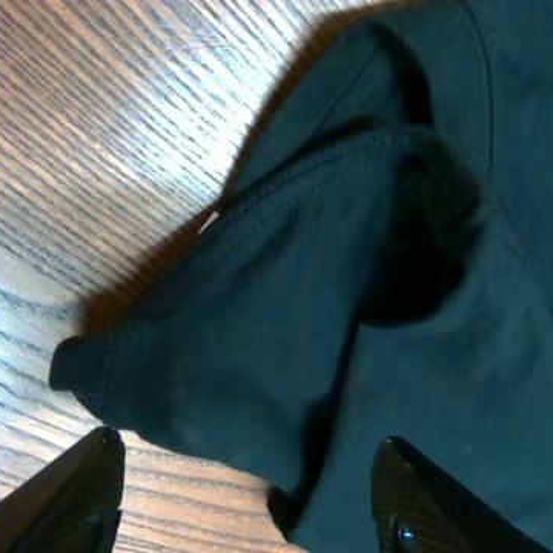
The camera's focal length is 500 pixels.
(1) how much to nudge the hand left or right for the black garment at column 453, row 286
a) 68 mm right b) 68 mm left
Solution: a
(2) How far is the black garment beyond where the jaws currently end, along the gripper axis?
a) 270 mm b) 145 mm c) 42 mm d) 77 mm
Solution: d
